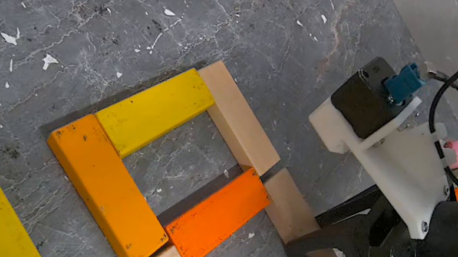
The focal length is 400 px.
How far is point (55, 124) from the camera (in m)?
0.241
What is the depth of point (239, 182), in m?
0.287
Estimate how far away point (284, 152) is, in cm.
34.4
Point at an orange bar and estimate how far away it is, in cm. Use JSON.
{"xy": [207, 224], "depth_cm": 26.2}
